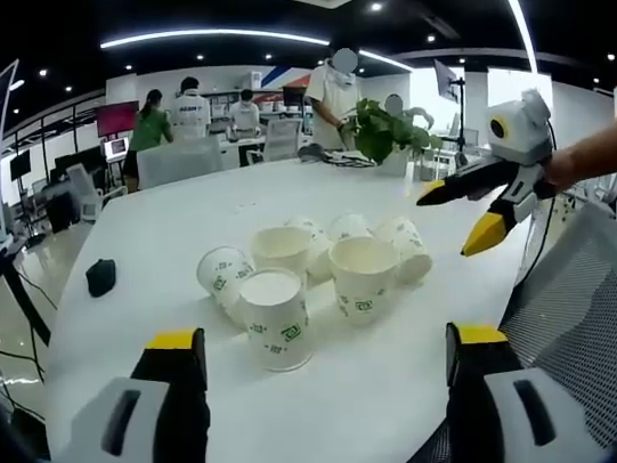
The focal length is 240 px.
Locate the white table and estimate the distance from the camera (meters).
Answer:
(171, 222), 0.555 meters

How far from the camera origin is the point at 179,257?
405 millimetres

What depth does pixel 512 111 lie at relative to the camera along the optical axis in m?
0.16

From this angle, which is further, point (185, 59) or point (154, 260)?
point (185, 59)

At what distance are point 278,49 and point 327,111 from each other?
4440 millimetres

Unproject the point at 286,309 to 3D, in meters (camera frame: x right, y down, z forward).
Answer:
(-0.018, 0.063, 0.188)

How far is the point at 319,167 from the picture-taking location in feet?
3.58

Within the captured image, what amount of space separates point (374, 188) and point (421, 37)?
16.959 ft

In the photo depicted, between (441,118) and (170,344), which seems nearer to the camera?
(170,344)

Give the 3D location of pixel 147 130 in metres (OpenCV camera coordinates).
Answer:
(-1.591, -0.941, 1.810)

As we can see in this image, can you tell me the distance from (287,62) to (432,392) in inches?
251.72

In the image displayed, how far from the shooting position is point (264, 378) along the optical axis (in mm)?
201

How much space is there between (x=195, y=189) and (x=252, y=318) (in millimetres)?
780

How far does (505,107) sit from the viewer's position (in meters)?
0.16

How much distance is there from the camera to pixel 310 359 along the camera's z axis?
0.22 metres

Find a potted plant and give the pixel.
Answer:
(382, 131)

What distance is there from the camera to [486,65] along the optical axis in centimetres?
336.1

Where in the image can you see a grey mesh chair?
[593,308]

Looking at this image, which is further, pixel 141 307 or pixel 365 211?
pixel 365 211

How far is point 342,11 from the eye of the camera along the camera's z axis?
2.72 m
